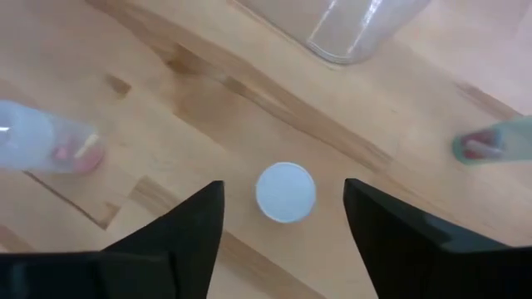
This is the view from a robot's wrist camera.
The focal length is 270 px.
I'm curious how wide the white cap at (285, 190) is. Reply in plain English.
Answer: The width of the white cap at (285, 190) is 2.5cm.
